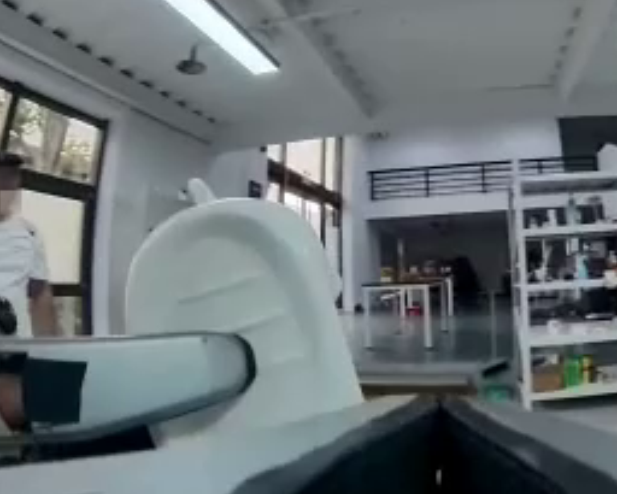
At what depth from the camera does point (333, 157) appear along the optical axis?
593.9 centimetres

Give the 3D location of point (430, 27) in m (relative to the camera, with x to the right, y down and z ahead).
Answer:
(0.760, -1.551, 2.182)

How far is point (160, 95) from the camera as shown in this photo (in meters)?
3.402

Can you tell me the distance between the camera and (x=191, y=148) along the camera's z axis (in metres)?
3.986

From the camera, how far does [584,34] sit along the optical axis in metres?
1.707

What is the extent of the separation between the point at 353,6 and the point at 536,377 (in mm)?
2828

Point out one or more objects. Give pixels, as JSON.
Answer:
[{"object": "soap dish", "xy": [242, 302]}]

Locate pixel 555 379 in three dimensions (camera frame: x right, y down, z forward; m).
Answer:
(1.720, 1.037, 2.159)

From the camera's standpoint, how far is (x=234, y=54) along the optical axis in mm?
2143

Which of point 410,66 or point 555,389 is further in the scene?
point 410,66

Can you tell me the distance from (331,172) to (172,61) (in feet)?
11.211

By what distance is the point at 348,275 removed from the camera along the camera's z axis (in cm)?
591.8

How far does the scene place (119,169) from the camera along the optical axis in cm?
321.6

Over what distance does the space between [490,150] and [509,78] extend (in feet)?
7.693

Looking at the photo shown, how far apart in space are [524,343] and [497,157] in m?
3.460

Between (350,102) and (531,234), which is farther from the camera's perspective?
(350,102)

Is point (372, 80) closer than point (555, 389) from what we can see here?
No

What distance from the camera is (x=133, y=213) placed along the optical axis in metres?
3.336
